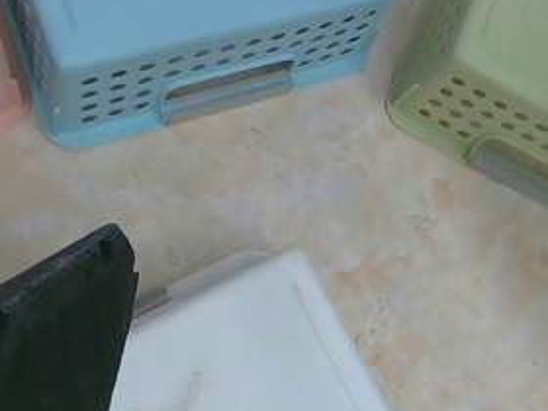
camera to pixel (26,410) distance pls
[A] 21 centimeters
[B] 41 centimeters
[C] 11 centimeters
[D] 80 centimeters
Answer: [C]
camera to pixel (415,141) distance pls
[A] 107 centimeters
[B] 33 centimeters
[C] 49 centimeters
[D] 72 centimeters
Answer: [C]
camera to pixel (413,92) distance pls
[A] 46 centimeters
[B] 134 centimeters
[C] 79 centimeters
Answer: [A]
